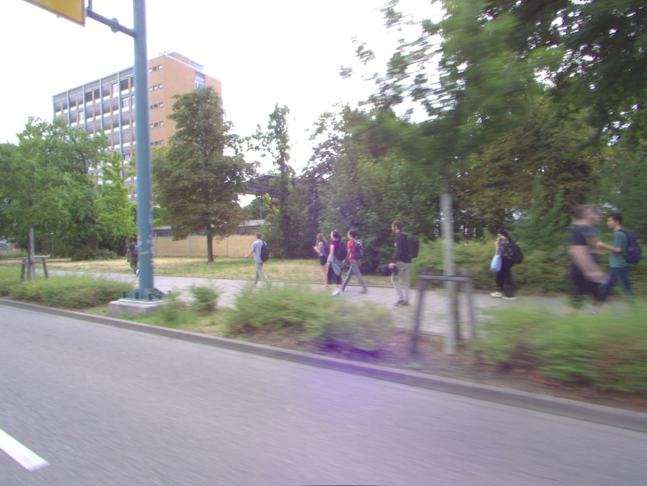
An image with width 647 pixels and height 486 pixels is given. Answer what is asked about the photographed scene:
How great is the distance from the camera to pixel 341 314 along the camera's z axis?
5599 mm

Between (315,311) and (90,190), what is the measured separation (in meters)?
34.4

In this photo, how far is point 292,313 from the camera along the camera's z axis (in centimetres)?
648

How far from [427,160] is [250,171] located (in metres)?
22.1

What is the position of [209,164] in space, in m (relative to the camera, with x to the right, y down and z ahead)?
(-7.33, -4.85, 26.04)

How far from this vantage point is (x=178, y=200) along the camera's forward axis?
2490 centimetres

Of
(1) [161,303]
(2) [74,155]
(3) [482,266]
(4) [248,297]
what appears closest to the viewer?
(4) [248,297]

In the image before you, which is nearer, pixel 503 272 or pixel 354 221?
pixel 503 272

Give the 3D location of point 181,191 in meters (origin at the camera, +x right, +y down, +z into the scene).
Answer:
(-9.39, -3.31, 26.94)

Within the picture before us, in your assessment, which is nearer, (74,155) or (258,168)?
(258,168)

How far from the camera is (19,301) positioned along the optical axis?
11.7 meters

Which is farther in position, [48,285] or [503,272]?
[48,285]

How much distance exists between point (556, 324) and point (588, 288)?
132 cm

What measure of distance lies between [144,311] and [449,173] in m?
6.96

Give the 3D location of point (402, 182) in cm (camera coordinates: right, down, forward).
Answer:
(352, -261, 1760)

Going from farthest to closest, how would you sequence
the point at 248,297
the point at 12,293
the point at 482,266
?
the point at 12,293, the point at 482,266, the point at 248,297

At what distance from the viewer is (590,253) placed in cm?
531

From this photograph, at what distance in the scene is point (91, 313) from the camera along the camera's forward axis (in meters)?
9.40

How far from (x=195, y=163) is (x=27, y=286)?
538 inches

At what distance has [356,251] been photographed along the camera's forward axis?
35.8ft

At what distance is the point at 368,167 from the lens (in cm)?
1536

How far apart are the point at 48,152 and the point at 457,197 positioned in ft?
116

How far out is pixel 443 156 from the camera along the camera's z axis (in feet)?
16.4
